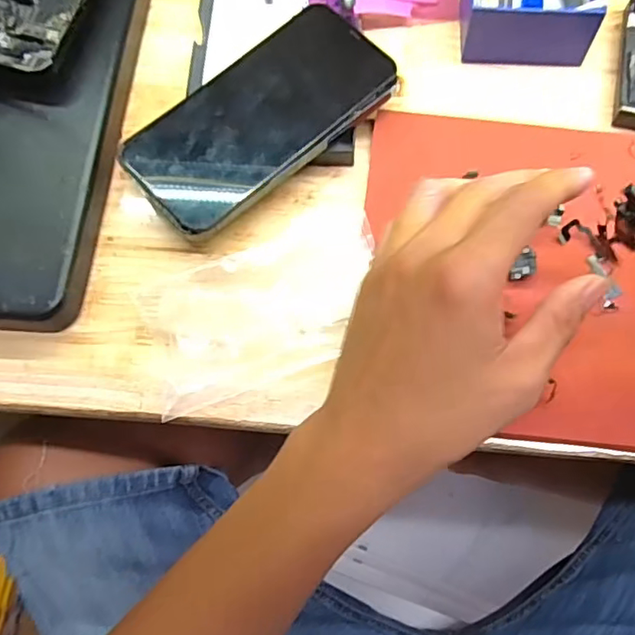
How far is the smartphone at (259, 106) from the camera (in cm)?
31.7
